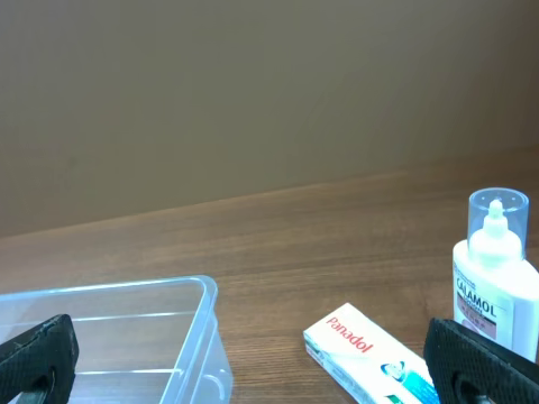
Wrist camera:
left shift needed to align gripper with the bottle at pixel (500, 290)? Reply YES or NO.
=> NO
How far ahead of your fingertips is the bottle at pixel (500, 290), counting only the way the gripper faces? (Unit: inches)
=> roughly 4 inches
